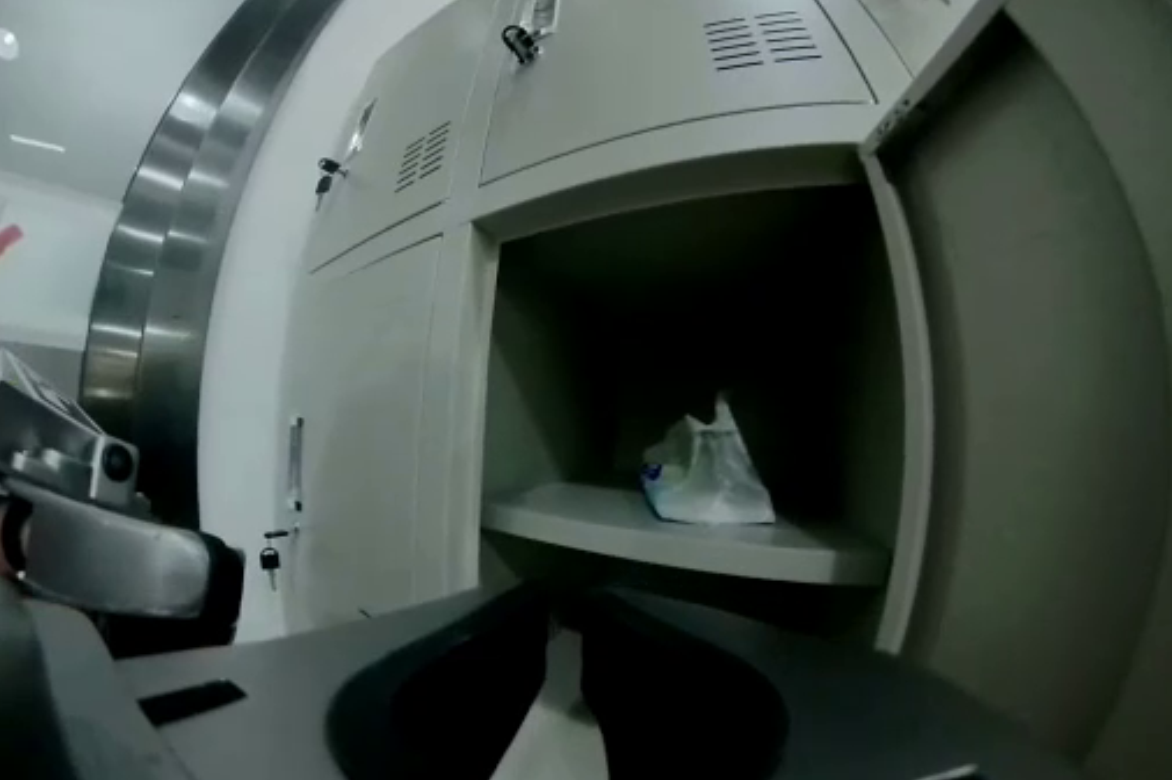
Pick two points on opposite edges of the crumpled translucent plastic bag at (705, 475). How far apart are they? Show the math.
True size ≈ 8.1 cm
Endpoints: (648, 501), (748, 457)
Size in pixels = √((748 - 648)² + (501 - 457)²) = 109 px
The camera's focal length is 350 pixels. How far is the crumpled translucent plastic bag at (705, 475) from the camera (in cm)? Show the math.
Depth = focal length × true size / size in pixels = 350 × 8.1 / 109 = 26.0 cm
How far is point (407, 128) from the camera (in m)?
0.302
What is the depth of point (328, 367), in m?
0.317
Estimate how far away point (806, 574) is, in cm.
16.9
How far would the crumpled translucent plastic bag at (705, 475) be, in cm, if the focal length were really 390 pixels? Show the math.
Depth = focal length × true size / size in pixels = 390 × 8.1 / 109 = 29.0 cm
